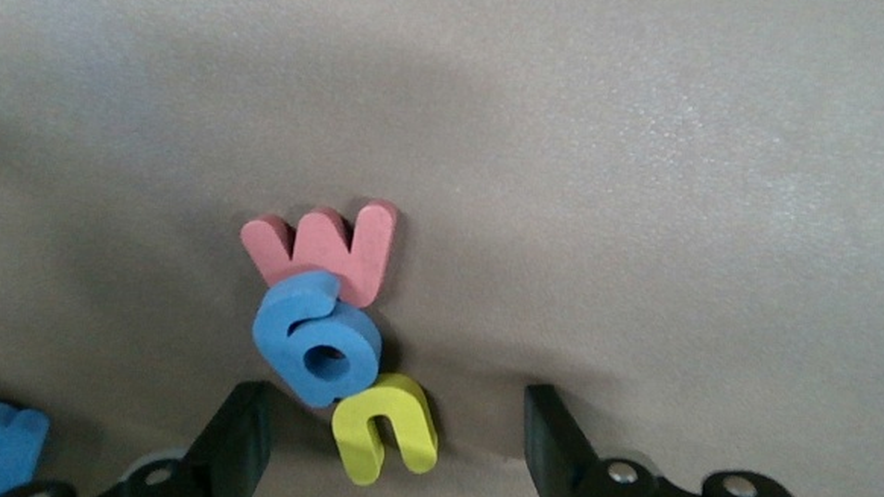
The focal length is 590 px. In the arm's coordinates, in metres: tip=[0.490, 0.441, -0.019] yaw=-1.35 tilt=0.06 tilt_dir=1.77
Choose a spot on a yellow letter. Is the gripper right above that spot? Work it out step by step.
Yellow letter: pixel (383, 395)
Where the gripper would land: (397, 400)
Gap right in the image ≈ -0.001 m
Gap up in the image ≈ 0.013 m
Image right, in the arm's axes = (cos(yaw), sin(yaw)) = (cos(-1.35), sin(-1.35)) = (0.219, -0.976)
Image up, in the arm's axes = (-sin(yaw), cos(yaw)) = (0.976, 0.219)
Move = gap right × image right + gap up × image up = -0.001 × (0.219, -0.976) + 0.013 × (0.976, 0.219) = (0.012, 0.004) m
Goal = tip + move = (0.490, 0.441) + (0.012, 0.004) = (0.502, 0.445) m
Length of the move = √(0.012² + 0.004²) = 0.013 m
Lined up (within 0.02 m)? 0.013 < 0.02, so yes
